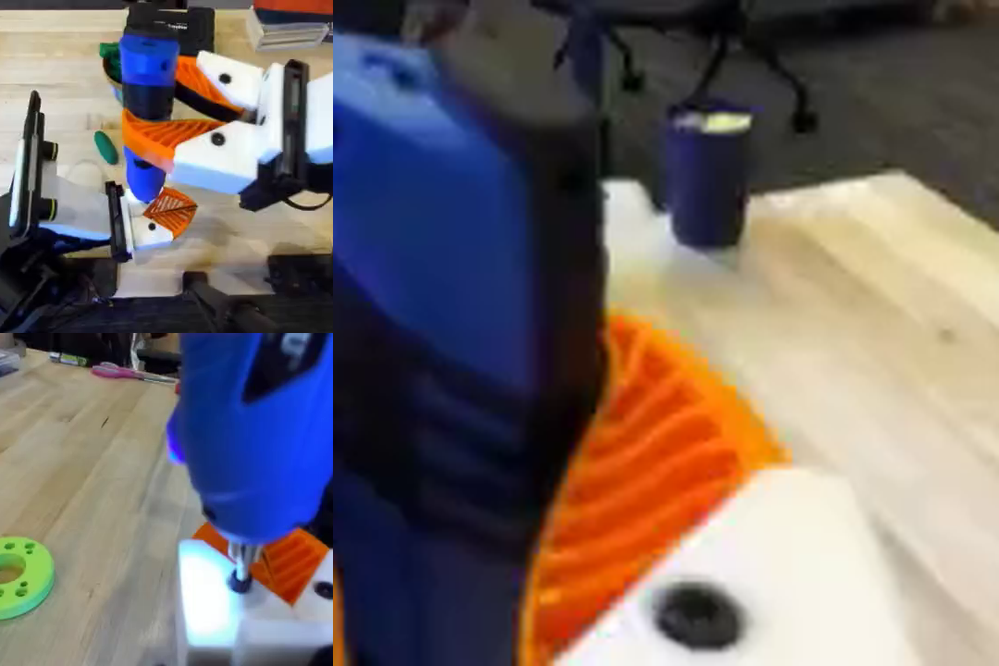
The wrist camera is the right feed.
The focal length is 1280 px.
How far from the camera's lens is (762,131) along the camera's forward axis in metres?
3.764

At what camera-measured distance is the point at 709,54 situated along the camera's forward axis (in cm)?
430.3

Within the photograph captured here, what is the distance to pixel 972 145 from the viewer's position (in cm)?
371.0

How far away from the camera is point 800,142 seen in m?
3.716

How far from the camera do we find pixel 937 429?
81.6 centimetres

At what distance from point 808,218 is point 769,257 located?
80 mm

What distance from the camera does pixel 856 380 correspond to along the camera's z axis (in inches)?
33.84

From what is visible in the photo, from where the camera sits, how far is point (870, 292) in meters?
0.964

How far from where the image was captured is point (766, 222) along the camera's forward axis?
1.058m

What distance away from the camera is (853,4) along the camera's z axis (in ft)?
14.829

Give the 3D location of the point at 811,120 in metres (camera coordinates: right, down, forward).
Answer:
(0.404, -0.612, 3.807)

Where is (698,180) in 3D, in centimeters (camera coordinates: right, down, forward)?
(2.3, -11.8, 100.6)

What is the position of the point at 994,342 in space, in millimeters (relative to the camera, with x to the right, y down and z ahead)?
(210, 4, 906)
